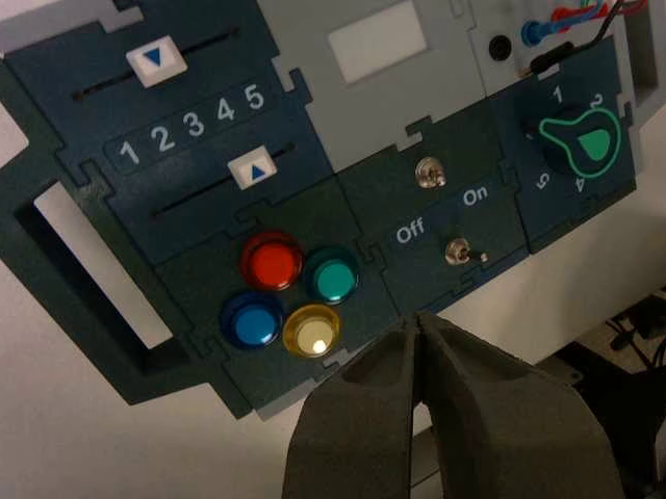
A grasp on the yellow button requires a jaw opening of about 3 cm.
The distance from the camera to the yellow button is 25 cm.
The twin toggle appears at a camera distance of 25 cm.
